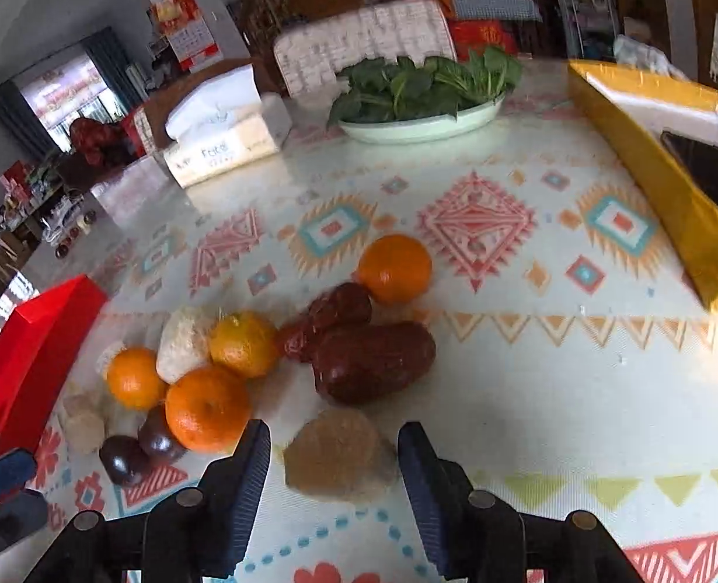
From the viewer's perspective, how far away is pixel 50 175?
2.469 metres

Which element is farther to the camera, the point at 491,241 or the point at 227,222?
the point at 227,222

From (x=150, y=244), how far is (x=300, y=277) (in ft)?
0.730

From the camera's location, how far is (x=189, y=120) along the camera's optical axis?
36.7 cm

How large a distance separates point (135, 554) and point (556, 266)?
7.72 inches

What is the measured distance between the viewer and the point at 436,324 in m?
0.158

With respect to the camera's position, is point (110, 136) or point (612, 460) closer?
point (612, 460)

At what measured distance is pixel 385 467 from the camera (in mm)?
106

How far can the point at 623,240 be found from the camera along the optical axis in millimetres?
159

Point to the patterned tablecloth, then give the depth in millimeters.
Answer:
[512,458], 108 millimeters

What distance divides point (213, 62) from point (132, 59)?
16.466ft

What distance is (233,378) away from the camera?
0.459ft

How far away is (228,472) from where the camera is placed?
0.260 ft

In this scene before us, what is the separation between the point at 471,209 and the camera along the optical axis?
20.8 cm

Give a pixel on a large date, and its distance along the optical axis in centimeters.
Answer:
(373, 362), 12.5 centimeters

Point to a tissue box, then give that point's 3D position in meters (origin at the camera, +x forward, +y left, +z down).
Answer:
[220,138], at (0.353, 0.148, -0.175)

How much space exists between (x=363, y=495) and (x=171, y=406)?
0.276 ft

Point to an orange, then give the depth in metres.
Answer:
[207, 409], 0.125 metres

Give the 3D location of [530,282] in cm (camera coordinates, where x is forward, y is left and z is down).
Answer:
(15.9, -8.3, -0.6)

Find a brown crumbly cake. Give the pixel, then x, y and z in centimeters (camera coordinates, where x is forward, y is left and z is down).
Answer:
(340,454), at (10.4, 0.5, 5.1)

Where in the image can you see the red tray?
(27, 365)

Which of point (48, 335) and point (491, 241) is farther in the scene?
point (48, 335)

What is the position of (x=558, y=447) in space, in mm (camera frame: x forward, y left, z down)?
(105, -73, 53)
